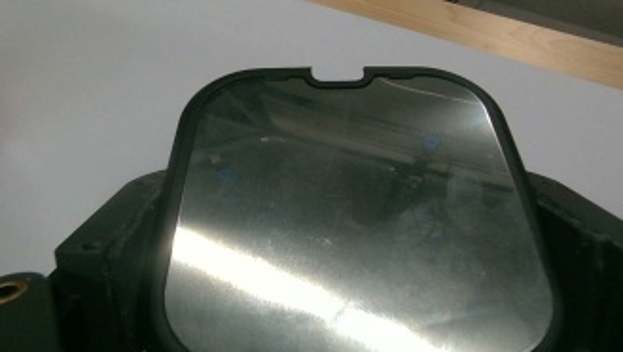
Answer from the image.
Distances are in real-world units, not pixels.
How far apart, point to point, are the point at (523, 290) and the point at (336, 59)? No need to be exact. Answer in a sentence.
From the point at (523, 290) to the point at (336, 59) it is 8 in.
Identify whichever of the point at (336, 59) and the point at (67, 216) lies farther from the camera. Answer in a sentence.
Ranking the point at (336, 59) and the point at (67, 216) by depth, the farther comes out as the point at (336, 59).
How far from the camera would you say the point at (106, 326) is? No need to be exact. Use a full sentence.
The distance between the camera and the point at (106, 326) comes out to 3 in.
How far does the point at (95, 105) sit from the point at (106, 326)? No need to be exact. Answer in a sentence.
The distance from the point at (106, 326) to the point at (95, 105) is 8 in.
